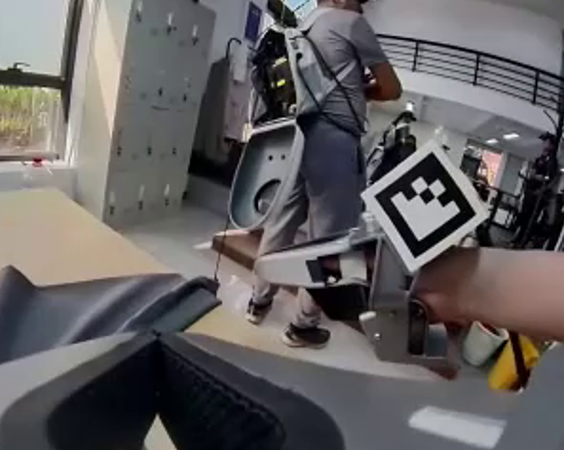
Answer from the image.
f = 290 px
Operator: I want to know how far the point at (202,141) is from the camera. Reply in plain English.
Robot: The point at (202,141) sits about 2.86 m away.
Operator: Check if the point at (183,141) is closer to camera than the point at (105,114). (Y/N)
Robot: N
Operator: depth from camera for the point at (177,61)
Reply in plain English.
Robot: 1.81 m or so.
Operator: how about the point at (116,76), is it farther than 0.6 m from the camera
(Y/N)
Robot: Y
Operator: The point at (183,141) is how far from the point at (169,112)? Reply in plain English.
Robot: It comes to 0.30 m.
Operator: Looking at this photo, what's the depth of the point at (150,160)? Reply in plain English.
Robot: That's 1.94 m.
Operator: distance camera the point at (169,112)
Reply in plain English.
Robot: 1.93 m.
